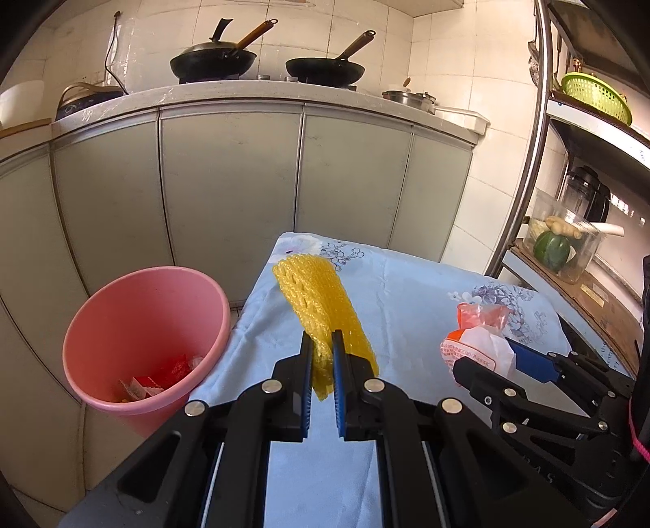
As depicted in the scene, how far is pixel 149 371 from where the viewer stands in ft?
1.039

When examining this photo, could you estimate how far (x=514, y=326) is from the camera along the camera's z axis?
304mm

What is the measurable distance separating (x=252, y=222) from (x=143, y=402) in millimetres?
651

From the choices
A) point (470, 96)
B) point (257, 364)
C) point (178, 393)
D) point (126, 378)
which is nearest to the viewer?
point (178, 393)

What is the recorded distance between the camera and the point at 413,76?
1048mm

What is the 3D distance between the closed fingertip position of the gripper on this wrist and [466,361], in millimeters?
92

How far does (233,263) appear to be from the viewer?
79.0 cm

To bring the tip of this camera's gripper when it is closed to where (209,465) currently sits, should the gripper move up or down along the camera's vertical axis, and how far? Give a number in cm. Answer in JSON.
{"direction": "down", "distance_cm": 2.2}

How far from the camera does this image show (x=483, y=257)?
0.966 meters

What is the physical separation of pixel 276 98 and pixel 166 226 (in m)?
0.479

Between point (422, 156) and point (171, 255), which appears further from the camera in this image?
point (422, 156)

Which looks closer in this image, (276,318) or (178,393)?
(178,393)

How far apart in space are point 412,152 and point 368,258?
2.083 feet

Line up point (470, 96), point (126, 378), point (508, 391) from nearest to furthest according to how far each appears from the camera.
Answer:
point (508, 391), point (126, 378), point (470, 96)

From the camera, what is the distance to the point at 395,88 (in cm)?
100.3

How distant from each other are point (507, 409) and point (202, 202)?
75.5cm

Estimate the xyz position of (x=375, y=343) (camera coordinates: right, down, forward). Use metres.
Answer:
(0.057, 0.075, 0.263)

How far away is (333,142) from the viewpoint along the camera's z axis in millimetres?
680

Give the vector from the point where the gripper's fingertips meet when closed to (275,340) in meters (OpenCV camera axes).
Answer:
(-0.049, 0.033, 0.118)

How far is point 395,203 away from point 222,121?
66.3 centimetres

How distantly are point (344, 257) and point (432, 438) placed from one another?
1.067 feet

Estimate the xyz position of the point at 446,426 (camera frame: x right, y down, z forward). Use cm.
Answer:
(3.5, 4.4, 5.6)

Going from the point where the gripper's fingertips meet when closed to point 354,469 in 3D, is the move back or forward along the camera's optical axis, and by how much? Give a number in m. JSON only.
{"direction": "forward", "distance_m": 0.019}

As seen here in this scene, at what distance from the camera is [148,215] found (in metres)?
0.582

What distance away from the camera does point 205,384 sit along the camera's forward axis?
18.6 cm

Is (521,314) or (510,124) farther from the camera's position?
(510,124)

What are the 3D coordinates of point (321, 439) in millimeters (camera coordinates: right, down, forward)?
(-1, 132, 170)
